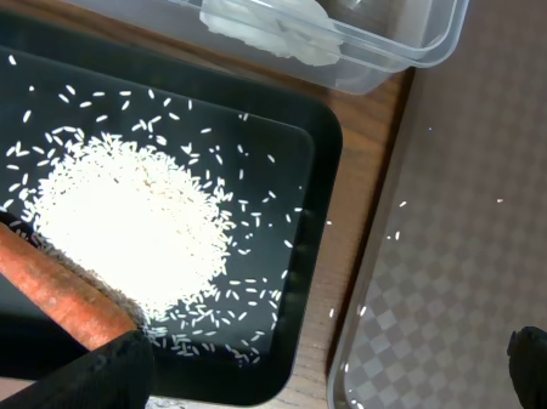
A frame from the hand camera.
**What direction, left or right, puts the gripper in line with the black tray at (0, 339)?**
left

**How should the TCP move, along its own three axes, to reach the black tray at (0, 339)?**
19.6 centimetres left, 9.9 centimetres down, 10.4 centimetres forward

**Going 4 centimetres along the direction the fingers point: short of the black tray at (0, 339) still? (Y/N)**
Y

